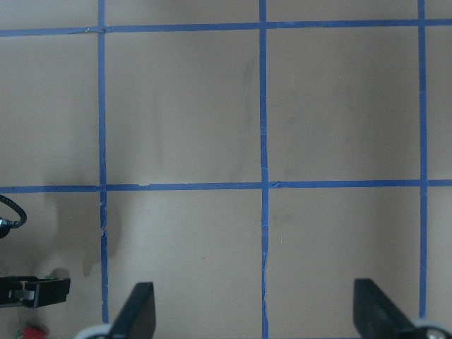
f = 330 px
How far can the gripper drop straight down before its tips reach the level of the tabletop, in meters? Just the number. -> 0.328
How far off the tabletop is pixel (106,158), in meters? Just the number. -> 0.000
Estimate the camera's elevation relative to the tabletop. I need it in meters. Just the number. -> 0.488
